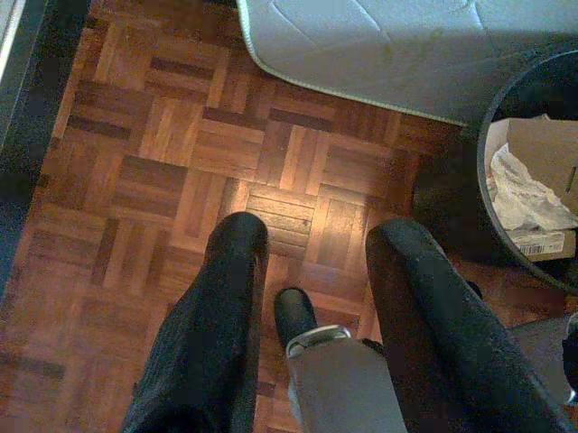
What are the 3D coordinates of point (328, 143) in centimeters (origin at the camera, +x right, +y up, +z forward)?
(6.9, 12.8, 66.0)

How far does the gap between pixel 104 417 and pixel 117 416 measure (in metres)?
0.022

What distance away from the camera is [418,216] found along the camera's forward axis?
65.2 centimetres

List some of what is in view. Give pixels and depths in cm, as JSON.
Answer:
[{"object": "bin", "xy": [532, 100], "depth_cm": 49.0}, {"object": "parquet floor", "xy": [135, 181], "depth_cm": 64.2}]

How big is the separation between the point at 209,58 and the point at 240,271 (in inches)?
26.73

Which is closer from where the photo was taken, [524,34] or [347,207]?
[524,34]

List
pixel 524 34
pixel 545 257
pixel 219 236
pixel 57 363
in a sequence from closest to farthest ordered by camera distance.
pixel 219 236 → pixel 524 34 → pixel 545 257 → pixel 57 363

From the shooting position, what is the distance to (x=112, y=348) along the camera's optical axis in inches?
24.07

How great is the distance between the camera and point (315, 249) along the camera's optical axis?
2.116ft

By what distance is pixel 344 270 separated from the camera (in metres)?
0.644

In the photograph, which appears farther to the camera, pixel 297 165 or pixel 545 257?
pixel 297 165

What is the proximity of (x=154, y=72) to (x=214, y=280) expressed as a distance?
692 mm

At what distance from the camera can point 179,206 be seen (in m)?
0.640

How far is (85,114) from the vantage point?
0.652 meters

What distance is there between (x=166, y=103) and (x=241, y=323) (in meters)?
0.670

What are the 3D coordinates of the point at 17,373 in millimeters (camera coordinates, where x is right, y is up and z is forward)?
(-448, -262, 607)

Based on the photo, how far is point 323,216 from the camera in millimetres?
650

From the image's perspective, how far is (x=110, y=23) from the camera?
671 millimetres
